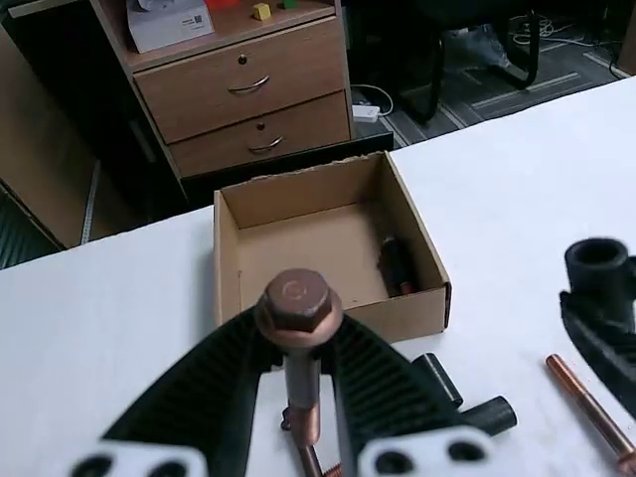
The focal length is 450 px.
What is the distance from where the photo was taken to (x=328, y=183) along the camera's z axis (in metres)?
0.410

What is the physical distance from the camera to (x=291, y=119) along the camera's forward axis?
1.283 meters

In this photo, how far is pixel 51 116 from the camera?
132.6 centimetres

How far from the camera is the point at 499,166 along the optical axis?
43.8 cm

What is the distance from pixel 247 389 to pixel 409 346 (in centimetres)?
23.5

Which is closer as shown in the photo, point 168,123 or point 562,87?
point 168,123

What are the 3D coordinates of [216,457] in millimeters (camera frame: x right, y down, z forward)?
(-18, 38, 78)

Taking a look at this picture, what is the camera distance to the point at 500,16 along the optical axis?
1583 mm

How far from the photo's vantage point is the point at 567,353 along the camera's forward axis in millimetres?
299

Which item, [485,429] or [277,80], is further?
[277,80]

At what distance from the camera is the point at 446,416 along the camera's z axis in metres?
0.086

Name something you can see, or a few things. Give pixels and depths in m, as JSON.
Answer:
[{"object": "loose bolt", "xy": [586, 405], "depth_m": 0.269}, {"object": "cardboard box", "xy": [397, 318], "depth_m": 0.304}]

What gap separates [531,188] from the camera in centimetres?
41.1

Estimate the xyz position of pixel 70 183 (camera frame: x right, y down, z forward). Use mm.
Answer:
(-710, -156, 1286)

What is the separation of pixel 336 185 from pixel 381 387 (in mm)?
327

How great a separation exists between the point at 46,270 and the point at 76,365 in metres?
0.130

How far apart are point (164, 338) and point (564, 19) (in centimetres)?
257.9

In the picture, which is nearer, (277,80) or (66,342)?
(66,342)
